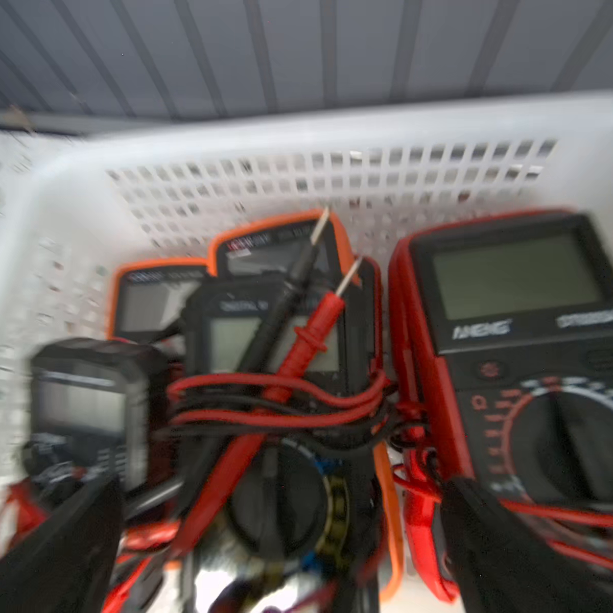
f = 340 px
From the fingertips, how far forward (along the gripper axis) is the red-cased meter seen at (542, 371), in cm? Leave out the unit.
4.4

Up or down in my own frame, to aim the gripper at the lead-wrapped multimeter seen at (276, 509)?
down

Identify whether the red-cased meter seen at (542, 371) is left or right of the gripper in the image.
right

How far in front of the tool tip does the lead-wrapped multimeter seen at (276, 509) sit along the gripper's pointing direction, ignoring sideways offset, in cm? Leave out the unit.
2.8

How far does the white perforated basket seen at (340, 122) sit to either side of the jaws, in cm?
right: 2.7

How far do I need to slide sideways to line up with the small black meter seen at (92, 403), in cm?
left: 8.6

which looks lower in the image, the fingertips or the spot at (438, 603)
the spot at (438, 603)

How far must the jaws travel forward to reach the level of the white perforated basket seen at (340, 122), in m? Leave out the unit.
0.144

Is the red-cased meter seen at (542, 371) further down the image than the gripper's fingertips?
no

